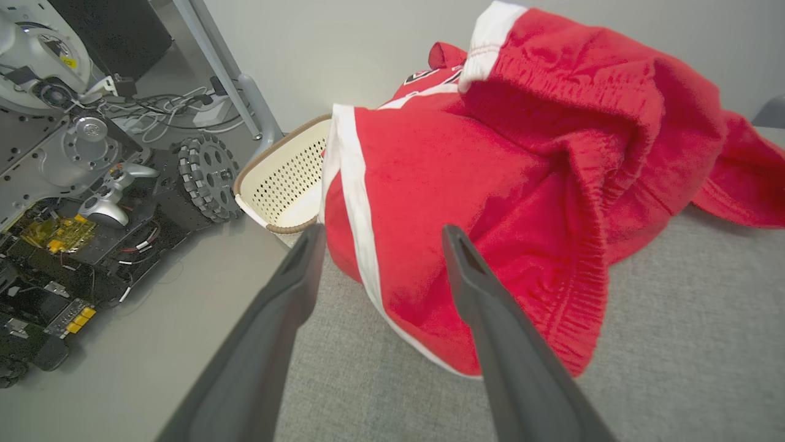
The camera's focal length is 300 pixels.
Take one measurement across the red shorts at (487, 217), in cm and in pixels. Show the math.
Real size ≈ 16.6 cm
Opposite edges: (372, 301), (693, 69)
Apparent size = √((693 − 372)² + (301 − 69)²) = 396 px
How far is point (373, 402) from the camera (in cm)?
14.9
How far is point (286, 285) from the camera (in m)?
0.076
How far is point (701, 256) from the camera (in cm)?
15.7
